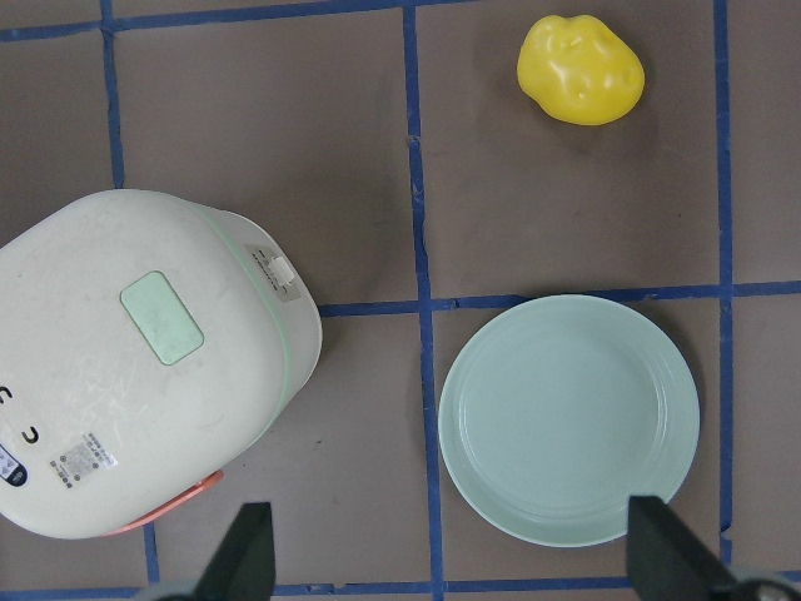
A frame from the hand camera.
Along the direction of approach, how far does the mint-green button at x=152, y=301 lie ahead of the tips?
Roughly 142 mm
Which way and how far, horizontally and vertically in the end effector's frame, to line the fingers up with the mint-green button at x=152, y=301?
142 mm left / 45 mm up
